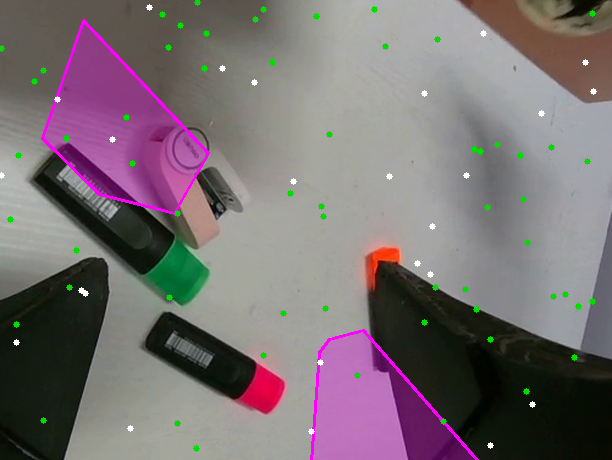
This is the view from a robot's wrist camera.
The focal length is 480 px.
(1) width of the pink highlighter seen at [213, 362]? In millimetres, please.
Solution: 25
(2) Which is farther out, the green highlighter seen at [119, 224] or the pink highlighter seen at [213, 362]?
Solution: pink highlighter
